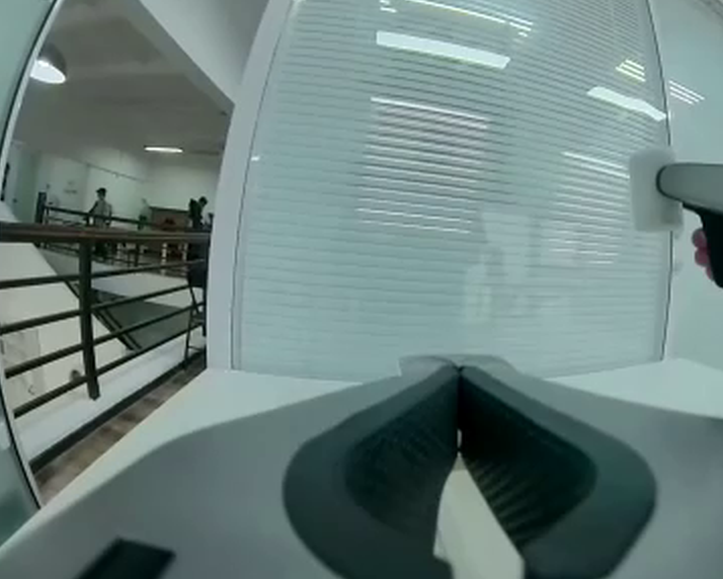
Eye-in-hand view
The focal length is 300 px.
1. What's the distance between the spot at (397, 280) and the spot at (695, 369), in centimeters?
78.3
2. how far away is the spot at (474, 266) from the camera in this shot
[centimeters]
58.7
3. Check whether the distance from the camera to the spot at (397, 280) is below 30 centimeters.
Nope
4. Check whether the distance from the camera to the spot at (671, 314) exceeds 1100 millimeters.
Nope
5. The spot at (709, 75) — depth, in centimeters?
42.8
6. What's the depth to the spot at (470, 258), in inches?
23.0
